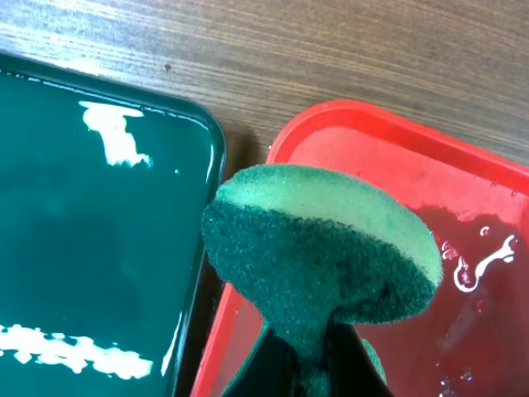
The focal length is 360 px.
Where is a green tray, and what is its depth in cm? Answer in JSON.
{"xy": [93, 153], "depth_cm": 20.4}
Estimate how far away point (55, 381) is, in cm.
21.9
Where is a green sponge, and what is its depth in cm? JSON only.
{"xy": [320, 247], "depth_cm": 7.3}
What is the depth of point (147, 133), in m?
0.207
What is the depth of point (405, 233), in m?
0.079
